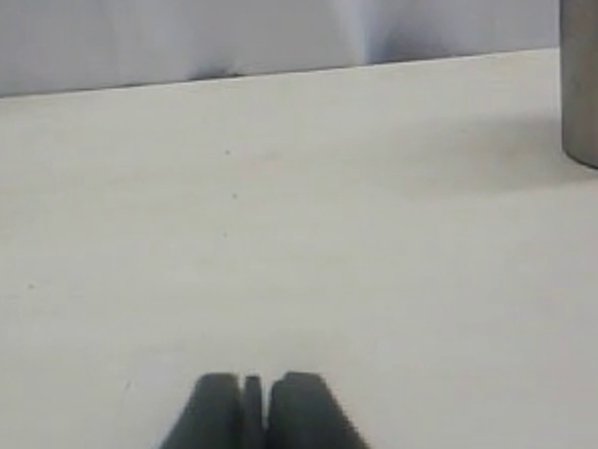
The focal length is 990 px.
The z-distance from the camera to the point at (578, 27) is 51 centimetres.
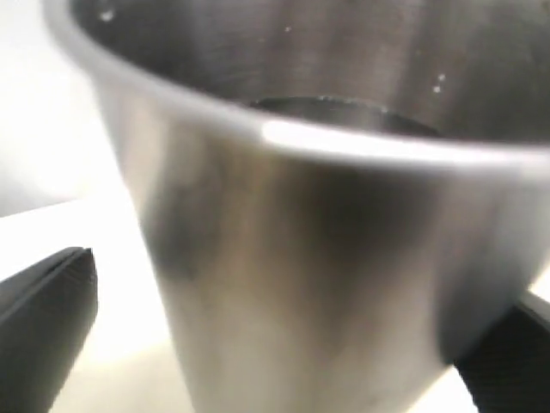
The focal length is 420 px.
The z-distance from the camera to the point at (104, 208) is 23 centimetres.
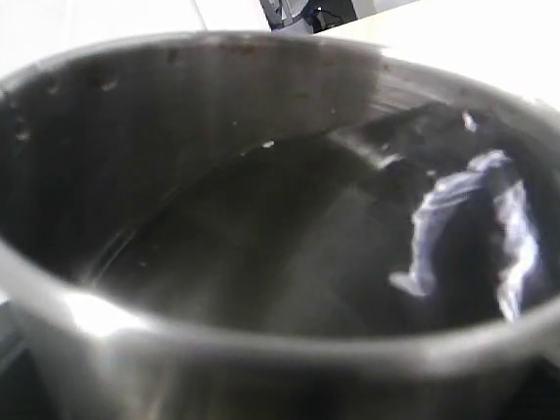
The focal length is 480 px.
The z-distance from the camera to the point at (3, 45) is 46 centimetres.
